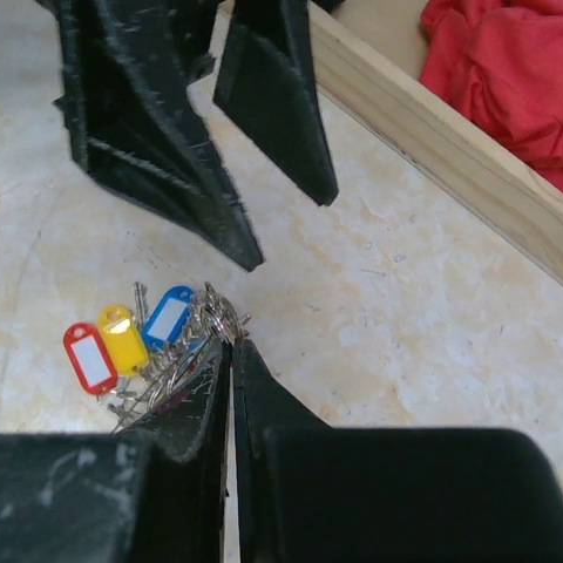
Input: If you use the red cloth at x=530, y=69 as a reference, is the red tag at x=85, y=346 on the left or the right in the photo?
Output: left
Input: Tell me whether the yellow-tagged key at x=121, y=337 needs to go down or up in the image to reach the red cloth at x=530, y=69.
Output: up
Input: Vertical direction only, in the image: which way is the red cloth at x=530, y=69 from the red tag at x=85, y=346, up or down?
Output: up
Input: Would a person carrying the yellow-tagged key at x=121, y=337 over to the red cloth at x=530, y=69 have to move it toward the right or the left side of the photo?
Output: right
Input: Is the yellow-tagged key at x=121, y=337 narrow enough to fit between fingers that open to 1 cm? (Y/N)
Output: N
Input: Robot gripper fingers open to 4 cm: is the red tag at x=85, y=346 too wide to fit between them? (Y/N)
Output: N
